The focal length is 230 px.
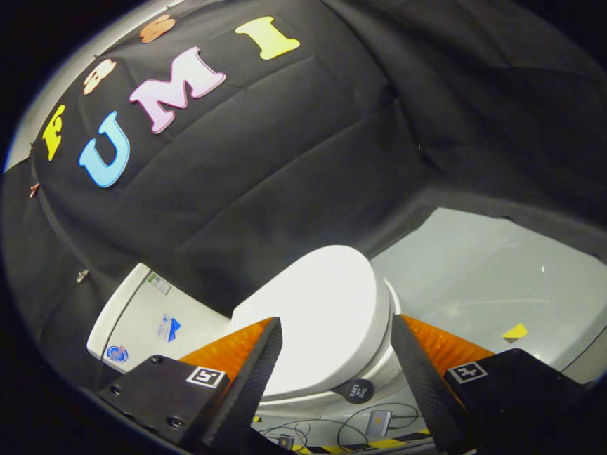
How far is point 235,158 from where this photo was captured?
29.28 inches

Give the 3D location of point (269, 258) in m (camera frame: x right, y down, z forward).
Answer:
(-0.144, 0.147, 0.943)

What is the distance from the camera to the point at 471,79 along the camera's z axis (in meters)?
0.384

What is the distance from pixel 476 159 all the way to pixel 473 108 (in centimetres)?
22.7

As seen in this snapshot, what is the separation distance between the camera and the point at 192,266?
2.985ft

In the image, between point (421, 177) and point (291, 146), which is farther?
point (421, 177)

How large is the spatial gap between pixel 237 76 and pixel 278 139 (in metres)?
0.328

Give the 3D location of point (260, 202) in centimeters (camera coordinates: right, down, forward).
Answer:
(-15.6, -10.3, 82.5)

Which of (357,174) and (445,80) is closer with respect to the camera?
(445,80)

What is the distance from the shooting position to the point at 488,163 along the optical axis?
567mm

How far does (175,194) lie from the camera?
30.12 inches

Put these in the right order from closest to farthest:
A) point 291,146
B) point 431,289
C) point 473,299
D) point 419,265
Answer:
1. point 473,299
2. point 431,289
3. point 419,265
4. point 291,146

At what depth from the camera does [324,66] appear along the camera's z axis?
62.6 cm

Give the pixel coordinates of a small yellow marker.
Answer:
[515, 331]

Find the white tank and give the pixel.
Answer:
[145, 320]

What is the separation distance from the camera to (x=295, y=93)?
66.6 centimetres

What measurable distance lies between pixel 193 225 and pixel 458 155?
3.437 feet

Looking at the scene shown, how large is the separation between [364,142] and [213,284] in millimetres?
925

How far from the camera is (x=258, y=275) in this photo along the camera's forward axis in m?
0.974
